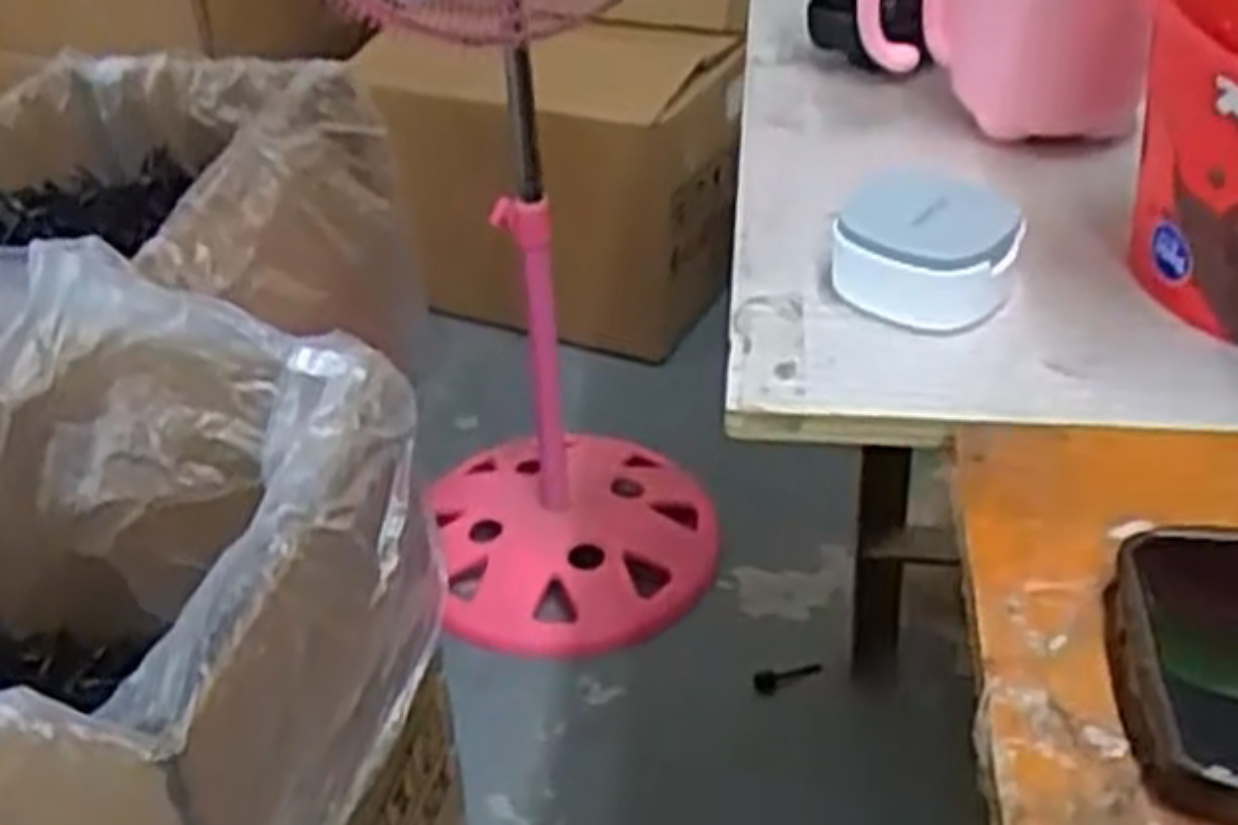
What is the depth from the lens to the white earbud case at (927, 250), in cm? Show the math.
Opposite edges: (830, 245), (1021, 245)
Real size across the view ≈ 6.2 cm
Size in the image = 1021 - 830 = 191 px
Focal length ≈ 1470 px
Depth = focal length * real size / size in the image = 1470 * 6.2 / 191 = 47.7 cm
